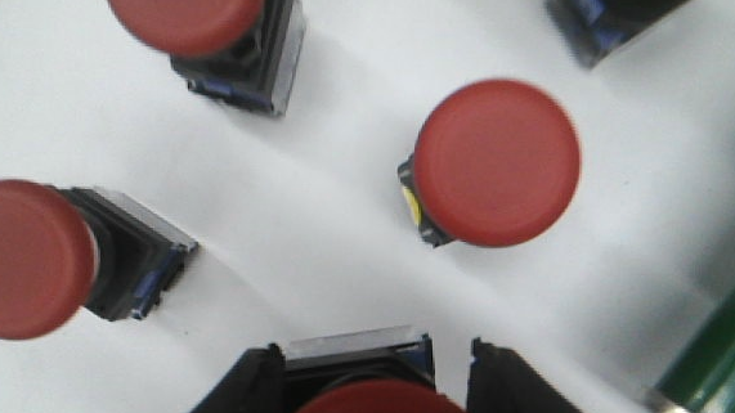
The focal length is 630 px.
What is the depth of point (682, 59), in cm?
21.6
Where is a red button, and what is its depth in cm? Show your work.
Position in the image: (497, 147)
Edges: (496, 80), (496, 245)
Apparent span = 245 − 80 = 165 px
Actual span ≈ 3.8 cm
Distance from the camera = focal length × actual span / apparent span = 630 × 3.8 / 165 = 14.5 cm
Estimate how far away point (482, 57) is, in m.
0.219
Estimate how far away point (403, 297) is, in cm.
22.2
